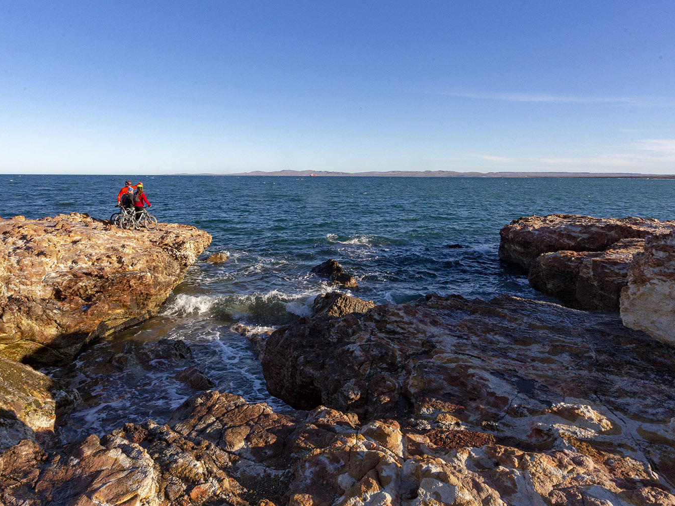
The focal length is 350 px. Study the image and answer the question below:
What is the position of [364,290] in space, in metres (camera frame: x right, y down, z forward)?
(1.21, 1.68, 15.58)

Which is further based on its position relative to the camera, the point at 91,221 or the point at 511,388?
the point at 91,221

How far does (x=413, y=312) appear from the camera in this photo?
8041mm

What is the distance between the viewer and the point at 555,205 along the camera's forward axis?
169ft

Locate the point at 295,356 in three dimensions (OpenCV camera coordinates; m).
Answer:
(-0.88, 2.15, 7.15)

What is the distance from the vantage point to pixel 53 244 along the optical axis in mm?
10969

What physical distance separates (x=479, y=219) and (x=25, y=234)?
118 ft

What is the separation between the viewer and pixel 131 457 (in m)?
3.57

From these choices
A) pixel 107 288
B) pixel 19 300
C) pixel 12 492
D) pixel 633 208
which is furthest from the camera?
pixel 633 208

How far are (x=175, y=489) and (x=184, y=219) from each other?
1255 inches

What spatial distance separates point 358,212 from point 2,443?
38026mm

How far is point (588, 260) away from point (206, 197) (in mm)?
57306

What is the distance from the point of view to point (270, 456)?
4.02 m

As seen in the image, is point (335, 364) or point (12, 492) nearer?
point (12, 492)

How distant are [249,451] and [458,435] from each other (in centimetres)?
250

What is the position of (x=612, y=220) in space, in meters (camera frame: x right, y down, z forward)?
(13.34, -1.58, 17.16)

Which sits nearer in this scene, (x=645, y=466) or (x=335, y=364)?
(x=645, y=466)

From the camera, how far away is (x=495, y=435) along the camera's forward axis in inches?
171

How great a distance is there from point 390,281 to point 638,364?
36.4 feet

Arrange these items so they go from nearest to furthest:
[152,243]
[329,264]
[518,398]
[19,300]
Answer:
[518,398], [19,300], [152,243], [329,264]

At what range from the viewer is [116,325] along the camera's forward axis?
11007 mm

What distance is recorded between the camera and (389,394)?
18.2ft

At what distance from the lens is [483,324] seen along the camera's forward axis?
7725mm
